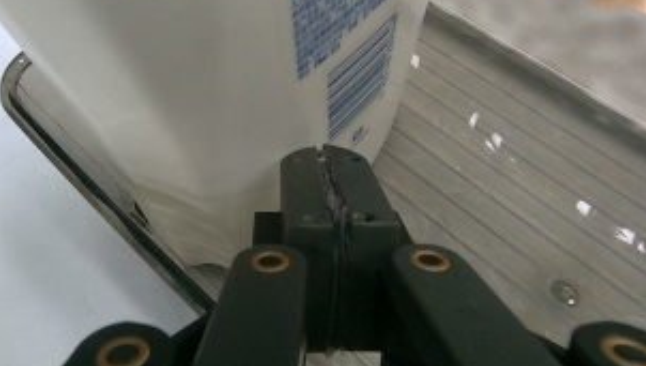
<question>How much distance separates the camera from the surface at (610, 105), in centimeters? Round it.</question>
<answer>I'd say 18 centimeters.</answer>
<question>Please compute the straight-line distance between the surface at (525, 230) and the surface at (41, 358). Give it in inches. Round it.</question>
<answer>I get 6 inches.</answer>
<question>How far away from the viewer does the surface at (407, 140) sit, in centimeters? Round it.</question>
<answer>It's 18 centimeters away.</answer>
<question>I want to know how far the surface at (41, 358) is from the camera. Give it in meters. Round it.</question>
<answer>Its depth is about 0.14 meters.</answer>
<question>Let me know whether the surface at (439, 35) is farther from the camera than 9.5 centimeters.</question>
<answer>Yes.</answer>
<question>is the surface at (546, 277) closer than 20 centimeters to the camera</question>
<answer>Yes.</answer>
